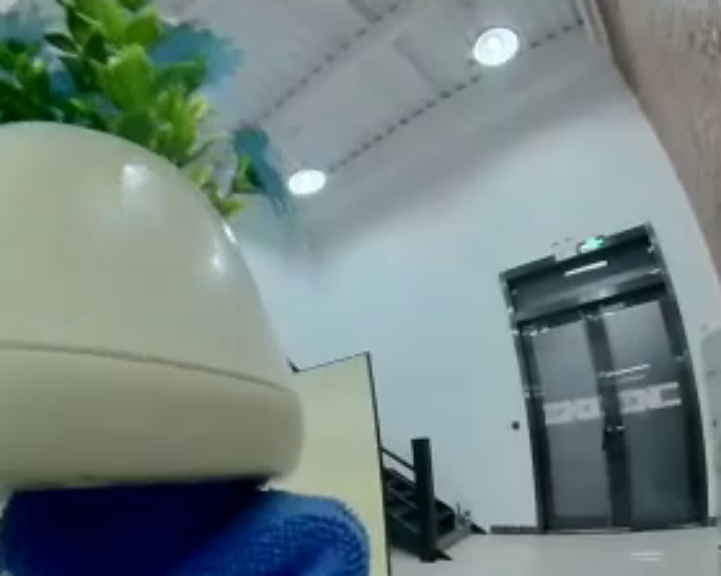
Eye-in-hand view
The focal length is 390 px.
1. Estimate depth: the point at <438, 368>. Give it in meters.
Estimated at 5.547 meters.
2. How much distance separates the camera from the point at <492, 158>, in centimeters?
It's 575.8 centimeters away.
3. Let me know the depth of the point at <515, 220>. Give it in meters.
5.434 meters from the camera.
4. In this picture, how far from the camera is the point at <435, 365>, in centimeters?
About 556.0 centimeters.
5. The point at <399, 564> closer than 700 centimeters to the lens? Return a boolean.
True
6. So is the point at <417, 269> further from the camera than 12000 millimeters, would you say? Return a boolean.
False
